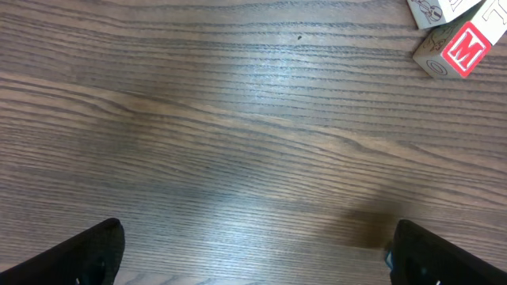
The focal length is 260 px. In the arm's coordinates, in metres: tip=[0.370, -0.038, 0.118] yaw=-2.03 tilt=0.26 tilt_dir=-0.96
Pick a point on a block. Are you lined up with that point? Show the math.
Block: pixel (433, 12)
Spot straight below the gripper: (234, 149)
Offset right in the picture ~ 0.147 m
Offset up in the picture ~ 0.107 m
Picture right, in the arm's axes = (cos(yaw), sin(yaw)) = (cos(-2.03), sin(-2.03)) = (-0.443, -0.896)
Picture up, in the arm's axes = (-sin(yaw), cos(yaw)) = (0.896, -0.443)
Move = offset right * picture right + offset up * picture up = 0.147 * (-0.443, -0.896) + 0.107 * (0.896, -0.443) = (0.031, -0.179) m
Goal = tip + move = (0.370, -0.038) + (0.031, -0.179) = (0.401, -0.217) m
Length of the move = sqrt(0.031**2 + (-0.179)**2) = 0.182 m
Lined up (within 0.02 m)? 0.182 >= 0.02, so no
